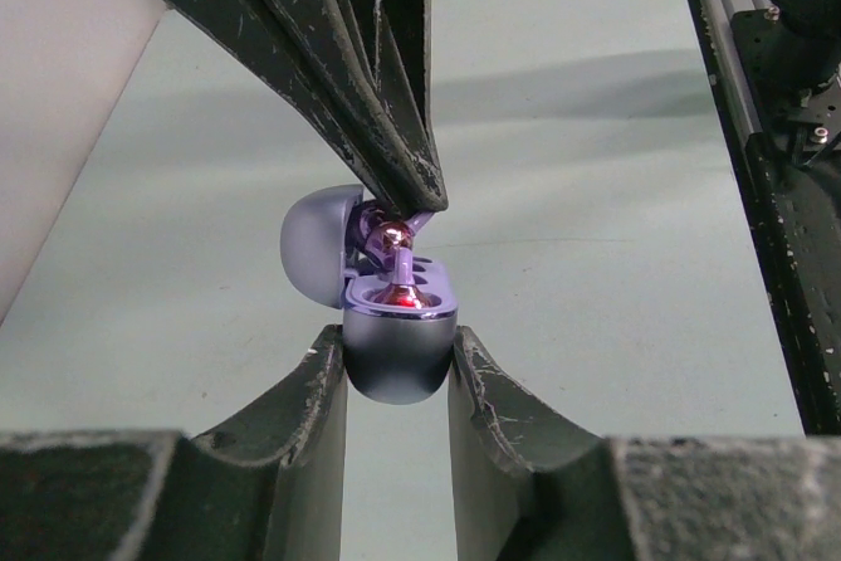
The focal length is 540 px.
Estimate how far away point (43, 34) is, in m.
0.61
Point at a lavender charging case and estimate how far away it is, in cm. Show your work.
Location: (397, 338)
Endpoints: (317, 192), (437, 388)
Size in the image = sqrt((437 - 317)**2 + (388 - 192)**2) = 230 px
True size ~ 5.4 cm
Depth = focal length * true size / size in the image = 540 * 5.4 / 230 = 12.7 cm
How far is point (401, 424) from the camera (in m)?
0.42
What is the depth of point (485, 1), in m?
0.67
